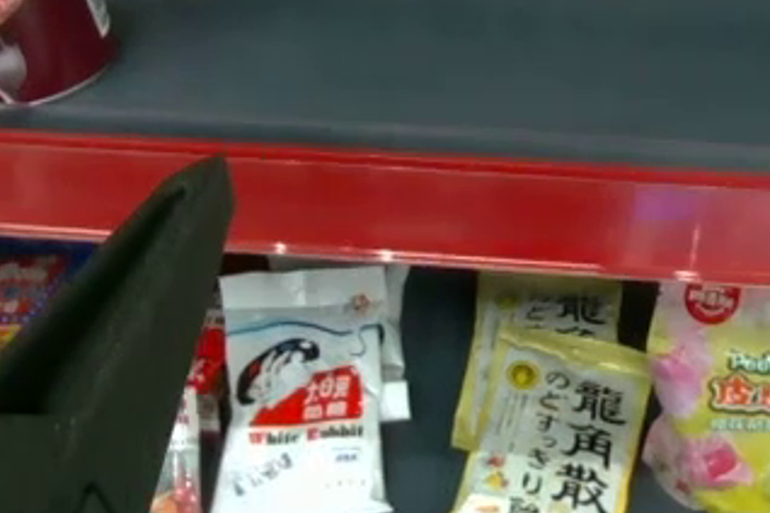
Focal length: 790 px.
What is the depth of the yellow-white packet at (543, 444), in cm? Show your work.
Physical size ~ 12.6 cm
Endpoints: (483, 427), (632, 469)
Size in pixels = sqrt((632 - 483)**2 + (469 - 427)**2) = 155 px
Distance = focal length * physical size / size in pixels = 790 * 12.6 / 155 = 64.2 cm
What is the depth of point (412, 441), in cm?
66.6
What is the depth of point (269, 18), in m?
0.335
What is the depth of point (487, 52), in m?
0.316
